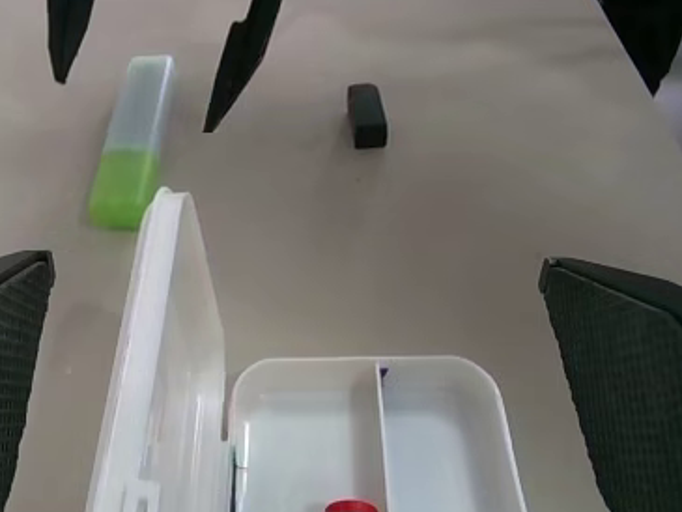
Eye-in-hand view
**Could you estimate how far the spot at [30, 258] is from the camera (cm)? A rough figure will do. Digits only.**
9

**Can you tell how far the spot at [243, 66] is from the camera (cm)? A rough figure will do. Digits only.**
29

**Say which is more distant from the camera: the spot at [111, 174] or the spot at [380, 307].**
spot at [111, 174]

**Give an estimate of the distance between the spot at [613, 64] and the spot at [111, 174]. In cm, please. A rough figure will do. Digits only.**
25

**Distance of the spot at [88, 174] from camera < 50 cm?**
Yes.

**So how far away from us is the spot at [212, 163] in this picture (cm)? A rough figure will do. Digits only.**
33

